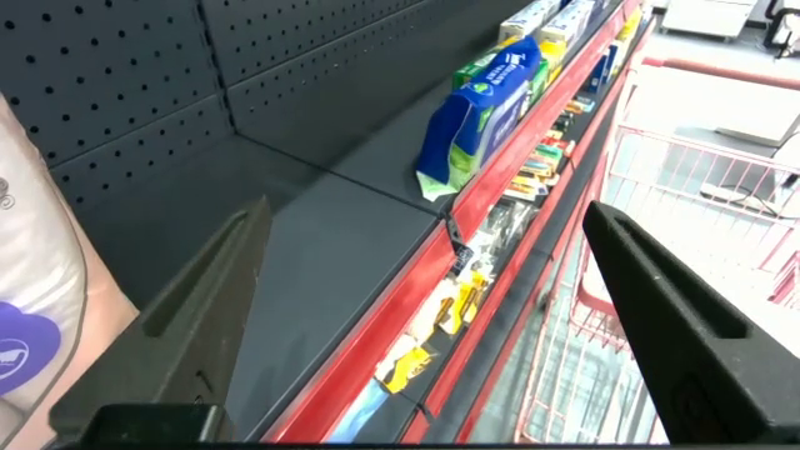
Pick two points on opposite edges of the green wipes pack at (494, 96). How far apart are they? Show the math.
Physical size ≈ 20.0 cm
Opposite edges: (420, 182), (537, 49)
Size in the image = √((537 − 420)² + (182 − 49)²) = 177 px
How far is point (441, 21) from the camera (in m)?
0.856
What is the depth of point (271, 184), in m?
0.443
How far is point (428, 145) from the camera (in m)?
0.402
